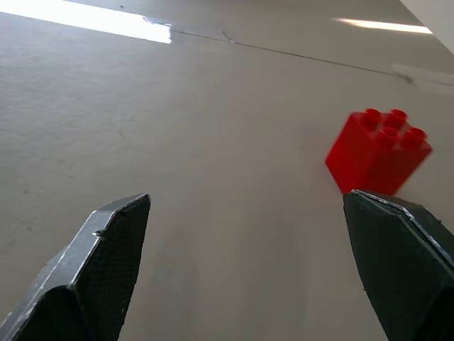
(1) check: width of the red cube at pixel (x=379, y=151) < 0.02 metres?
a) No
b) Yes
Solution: a)
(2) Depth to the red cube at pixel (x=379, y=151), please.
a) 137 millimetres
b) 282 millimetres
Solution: a)
